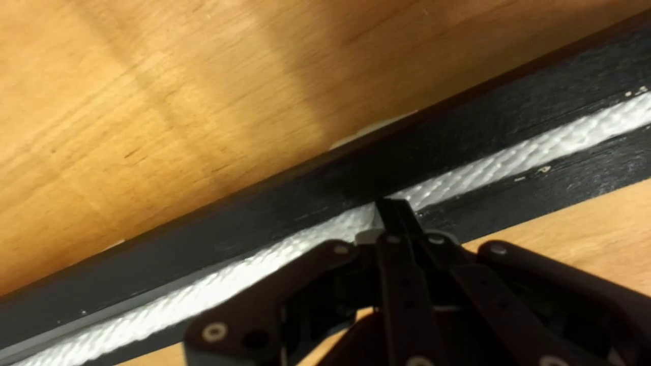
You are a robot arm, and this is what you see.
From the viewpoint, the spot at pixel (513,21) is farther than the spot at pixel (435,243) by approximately 0.060 m.
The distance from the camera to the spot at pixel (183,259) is 0.190 m.
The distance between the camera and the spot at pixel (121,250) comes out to 0.193 m.
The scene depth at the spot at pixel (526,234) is 0.243 m.
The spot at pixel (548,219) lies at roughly 0.237 m from the camera.
